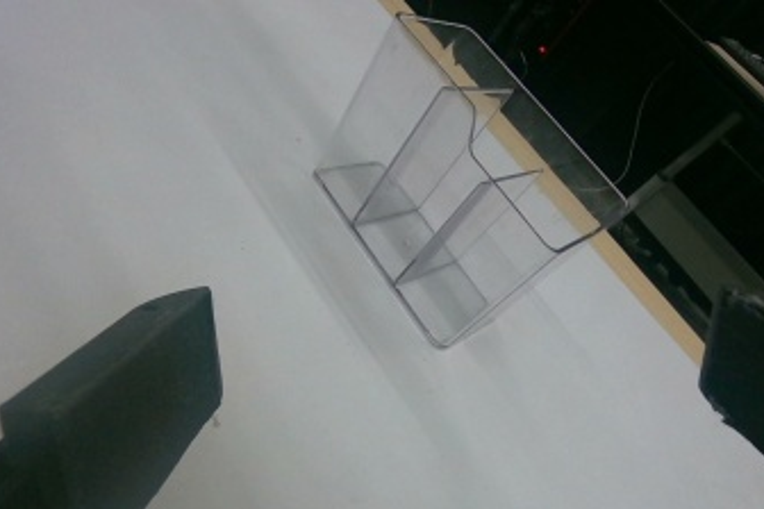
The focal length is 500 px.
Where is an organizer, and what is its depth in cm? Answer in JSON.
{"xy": [469, 192], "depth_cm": 21.3}
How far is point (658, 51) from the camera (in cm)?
152.0
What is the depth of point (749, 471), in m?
0.336
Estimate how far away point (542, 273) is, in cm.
21.7
